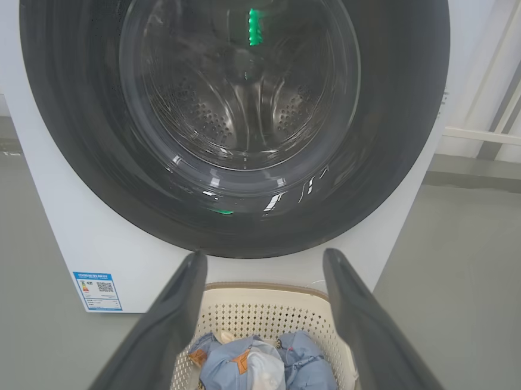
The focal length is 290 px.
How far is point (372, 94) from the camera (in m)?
0.36
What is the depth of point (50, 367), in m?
0.49
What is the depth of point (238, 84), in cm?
41.1
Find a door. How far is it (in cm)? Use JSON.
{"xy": [387, 178], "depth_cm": 40.1}
